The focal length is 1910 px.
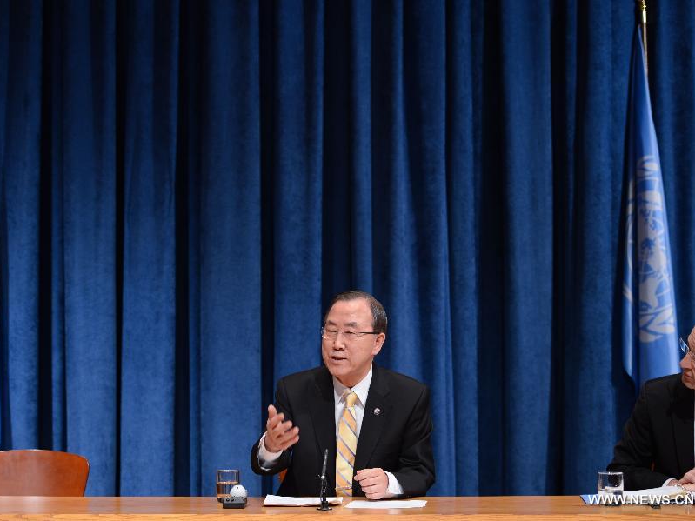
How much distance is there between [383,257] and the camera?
9307mm

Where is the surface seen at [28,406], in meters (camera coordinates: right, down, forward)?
(-1.52, 0.70, 9.08)

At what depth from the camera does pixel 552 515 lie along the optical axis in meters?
5.18

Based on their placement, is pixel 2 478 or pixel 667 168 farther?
pixel 667 168

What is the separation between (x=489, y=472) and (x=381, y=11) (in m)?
2.36

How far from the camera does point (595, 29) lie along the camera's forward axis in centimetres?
936

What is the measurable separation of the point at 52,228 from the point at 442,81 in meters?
2.03

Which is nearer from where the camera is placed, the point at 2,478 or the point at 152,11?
the point at 2,478

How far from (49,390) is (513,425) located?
7.53ft

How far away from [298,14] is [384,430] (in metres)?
3.37

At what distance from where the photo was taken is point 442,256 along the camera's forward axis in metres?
9.18

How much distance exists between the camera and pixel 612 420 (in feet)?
30.2

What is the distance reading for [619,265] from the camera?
940 cm

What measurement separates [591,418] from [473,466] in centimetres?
62

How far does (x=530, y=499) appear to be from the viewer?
585cm

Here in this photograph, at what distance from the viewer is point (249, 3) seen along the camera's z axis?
30.2 feet

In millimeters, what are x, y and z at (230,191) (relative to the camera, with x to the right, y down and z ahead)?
(-563, -330, 9152)

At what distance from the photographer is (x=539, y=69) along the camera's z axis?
370 inches

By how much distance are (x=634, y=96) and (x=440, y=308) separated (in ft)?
4.73

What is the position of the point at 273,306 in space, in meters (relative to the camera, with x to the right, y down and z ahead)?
(-0.37, 0.23, 9.48)
